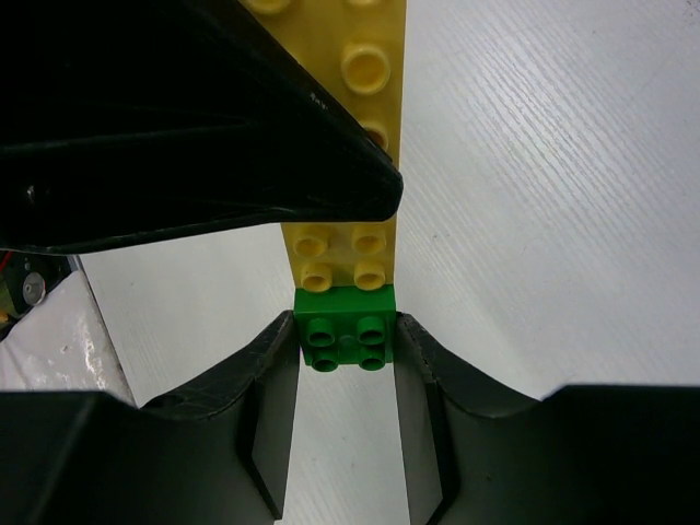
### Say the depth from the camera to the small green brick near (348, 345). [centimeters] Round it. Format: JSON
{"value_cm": 14}

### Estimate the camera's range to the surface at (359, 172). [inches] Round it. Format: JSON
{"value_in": 4}

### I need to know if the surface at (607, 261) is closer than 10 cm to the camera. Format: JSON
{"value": false}

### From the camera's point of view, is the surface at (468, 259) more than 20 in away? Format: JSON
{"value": false}

